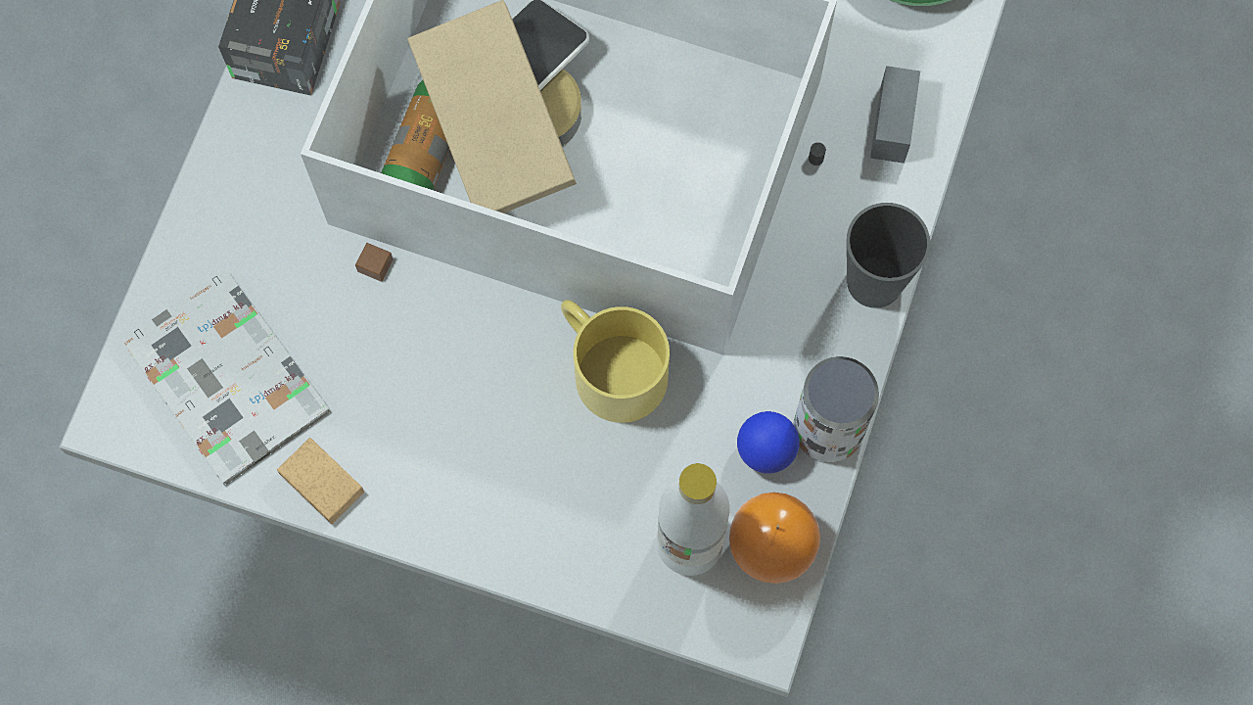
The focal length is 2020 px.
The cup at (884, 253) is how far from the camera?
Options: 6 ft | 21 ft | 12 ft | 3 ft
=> 6 ft
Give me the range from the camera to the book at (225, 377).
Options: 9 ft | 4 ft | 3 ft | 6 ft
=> 6 ft
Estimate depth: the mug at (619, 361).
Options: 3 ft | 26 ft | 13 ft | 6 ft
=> 6 ft
